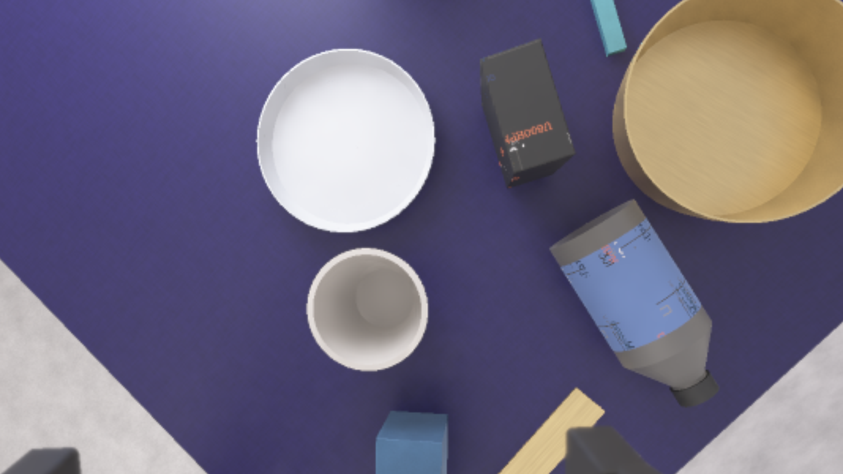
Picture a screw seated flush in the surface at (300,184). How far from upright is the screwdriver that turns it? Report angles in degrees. ~0°.
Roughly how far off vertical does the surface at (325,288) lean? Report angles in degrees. ~9°.
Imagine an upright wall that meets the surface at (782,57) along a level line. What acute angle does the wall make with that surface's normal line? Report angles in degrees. ~0°.
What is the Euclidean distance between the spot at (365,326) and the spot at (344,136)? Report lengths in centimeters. ~15.7 centimeters.
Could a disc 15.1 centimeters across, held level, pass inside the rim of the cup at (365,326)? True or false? False.
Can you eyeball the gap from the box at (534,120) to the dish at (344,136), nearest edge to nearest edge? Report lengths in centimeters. ~4.0 centimeters.
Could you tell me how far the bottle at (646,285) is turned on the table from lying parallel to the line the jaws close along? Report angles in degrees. ~60°.
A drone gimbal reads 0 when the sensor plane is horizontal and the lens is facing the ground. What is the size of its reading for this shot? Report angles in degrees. ~6°.
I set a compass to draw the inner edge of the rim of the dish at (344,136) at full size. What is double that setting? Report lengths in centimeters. ~14.3 centimeters.
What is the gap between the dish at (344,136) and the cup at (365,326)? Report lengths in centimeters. ~2.4 centimeters.
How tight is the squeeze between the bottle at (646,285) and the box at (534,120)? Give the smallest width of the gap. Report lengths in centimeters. ~4.7 centimeters.
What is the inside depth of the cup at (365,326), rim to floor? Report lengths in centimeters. ~7.9 centimeters.
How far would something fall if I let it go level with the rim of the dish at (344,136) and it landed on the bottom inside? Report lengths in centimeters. ~1.8 centimeters.
